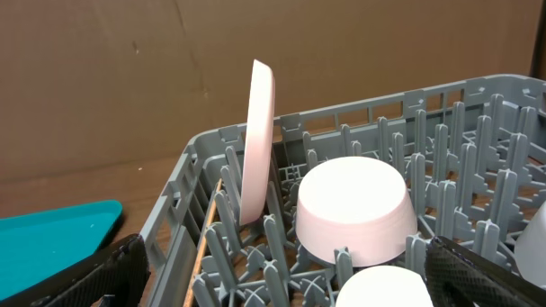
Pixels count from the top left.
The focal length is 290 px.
Q1. In the wrist-mounted camera's frame, is an up or a down shift needed to point at the white bowl @ (544, 252)? Answer in a sentence.
A1. Move down in the image.

Q2. how far is the white bowl @ (544, 252) off the gripper centerline, left or right? Tell me briefly.
A2. About 0.176 m right, I think.

Q3. Check: the dish rack @ (490, 166) lies to the left of the end effector?
A3. nope

Q4. In the direction the fingers point, how far is the white bowl @ (544, 252) ahead of the jaws? Tell me briefly.
A4. Approx. 0.078 m.

Q5. Forward gap along the tool axis between gripper tips and the dish rack @ (490, 166)? Tell me briefly.
A5. Roughly 0.270 m.

